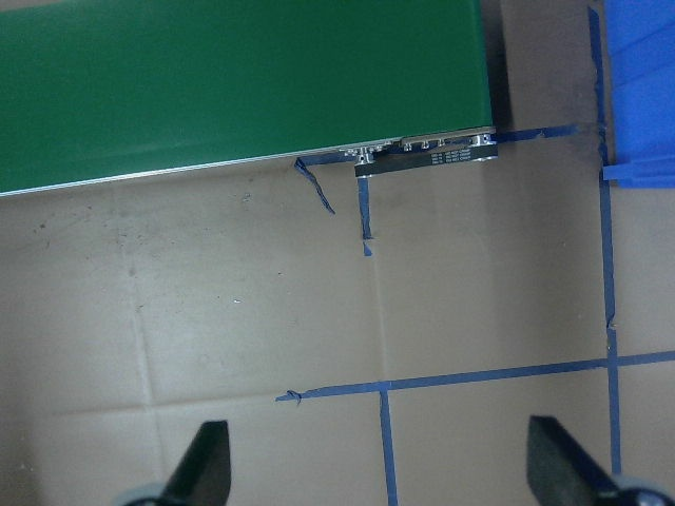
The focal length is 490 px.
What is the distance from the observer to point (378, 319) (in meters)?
0.51

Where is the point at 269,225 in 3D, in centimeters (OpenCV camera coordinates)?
(-7.1, -2.8, 49.9)

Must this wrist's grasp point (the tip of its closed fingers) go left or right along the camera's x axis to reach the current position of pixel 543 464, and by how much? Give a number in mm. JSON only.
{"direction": "right", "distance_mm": 44}

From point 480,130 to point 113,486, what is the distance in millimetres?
526

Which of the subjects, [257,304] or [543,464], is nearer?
[543,464]

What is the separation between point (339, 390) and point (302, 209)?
0.637 feet

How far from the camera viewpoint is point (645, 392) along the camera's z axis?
513 millimetres

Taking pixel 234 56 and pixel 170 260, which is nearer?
pixel 234 56

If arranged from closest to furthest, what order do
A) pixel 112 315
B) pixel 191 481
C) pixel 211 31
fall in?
pixel 191 481, pixel 211 31, pixel 112 315

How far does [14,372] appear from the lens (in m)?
0.52

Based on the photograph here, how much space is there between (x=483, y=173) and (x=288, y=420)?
1.071ft

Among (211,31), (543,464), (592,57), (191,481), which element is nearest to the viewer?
(191,481)

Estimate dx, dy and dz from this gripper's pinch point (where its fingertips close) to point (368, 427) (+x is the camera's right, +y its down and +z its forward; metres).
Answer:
(0.019, 0.128, 0.361)

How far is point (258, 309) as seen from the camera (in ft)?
1.67

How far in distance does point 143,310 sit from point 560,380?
1.446 feet

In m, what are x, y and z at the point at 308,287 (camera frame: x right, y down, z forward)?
(-0.032, 0.035, 0.506)

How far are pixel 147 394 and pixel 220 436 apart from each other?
1.422 ft

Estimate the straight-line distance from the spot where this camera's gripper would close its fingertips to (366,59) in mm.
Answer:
334

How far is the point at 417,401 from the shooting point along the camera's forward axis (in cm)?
51.7

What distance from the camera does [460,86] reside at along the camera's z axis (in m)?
0.41

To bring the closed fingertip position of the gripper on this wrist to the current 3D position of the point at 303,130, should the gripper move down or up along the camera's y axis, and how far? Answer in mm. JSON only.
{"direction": "up", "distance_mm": 162}

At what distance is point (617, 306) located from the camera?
1.649ft

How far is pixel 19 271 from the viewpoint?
0.51 meters

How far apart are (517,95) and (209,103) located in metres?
0.29

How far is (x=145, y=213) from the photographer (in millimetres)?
499

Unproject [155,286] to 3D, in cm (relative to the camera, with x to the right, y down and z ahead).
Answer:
(-19.1, 3.4, 50.8)

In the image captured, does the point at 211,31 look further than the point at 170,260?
No
